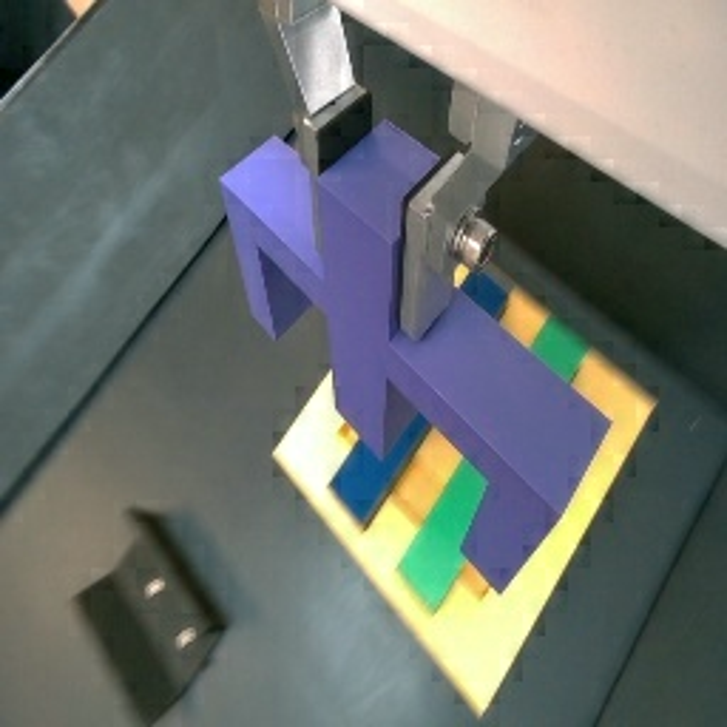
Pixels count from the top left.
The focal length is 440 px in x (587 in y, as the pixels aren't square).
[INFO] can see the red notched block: no
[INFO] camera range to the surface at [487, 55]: 71 millimetres
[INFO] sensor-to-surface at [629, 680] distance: 349 millimetres
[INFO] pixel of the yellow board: [501, 643]
